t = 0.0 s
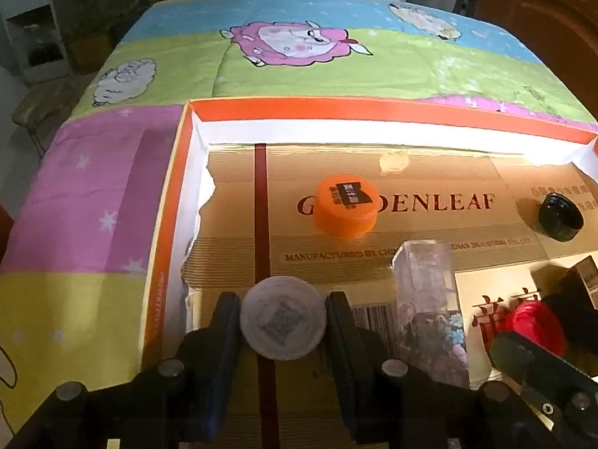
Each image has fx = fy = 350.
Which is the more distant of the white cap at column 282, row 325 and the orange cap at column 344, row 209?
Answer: the orange cap
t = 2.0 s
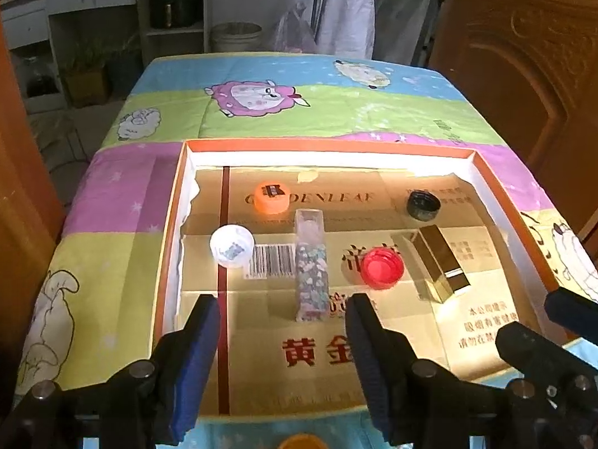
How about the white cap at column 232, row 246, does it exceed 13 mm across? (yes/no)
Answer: yes
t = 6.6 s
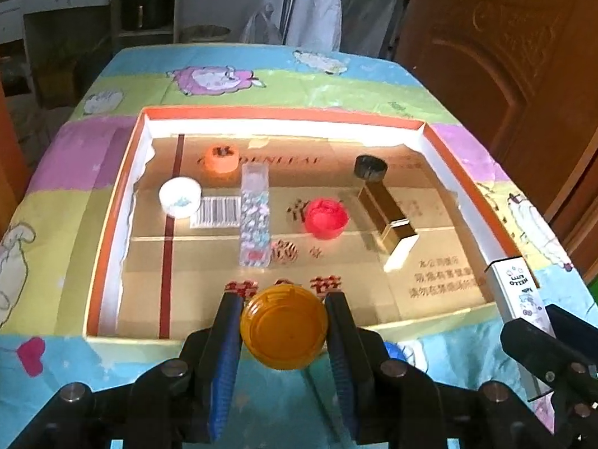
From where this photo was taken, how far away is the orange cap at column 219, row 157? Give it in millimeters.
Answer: around 282 mm
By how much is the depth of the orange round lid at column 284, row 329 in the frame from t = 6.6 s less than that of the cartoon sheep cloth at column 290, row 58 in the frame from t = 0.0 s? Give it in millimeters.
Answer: 151 mm
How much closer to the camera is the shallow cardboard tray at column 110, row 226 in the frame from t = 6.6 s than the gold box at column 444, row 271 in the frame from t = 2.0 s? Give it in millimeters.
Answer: 31 mm
